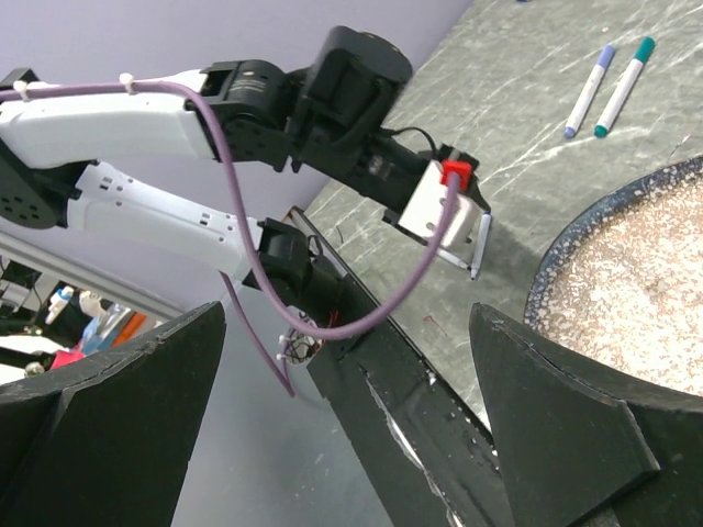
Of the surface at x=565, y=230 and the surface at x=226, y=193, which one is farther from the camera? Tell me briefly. It would be the surface at x=226, y=193.
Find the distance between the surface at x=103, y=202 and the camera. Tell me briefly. 42.7 centimeters, roughly.
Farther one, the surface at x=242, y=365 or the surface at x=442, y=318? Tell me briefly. Farther: the surface at x=242, y=365
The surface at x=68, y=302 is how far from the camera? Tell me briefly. Maybe 120.0 centimeters.
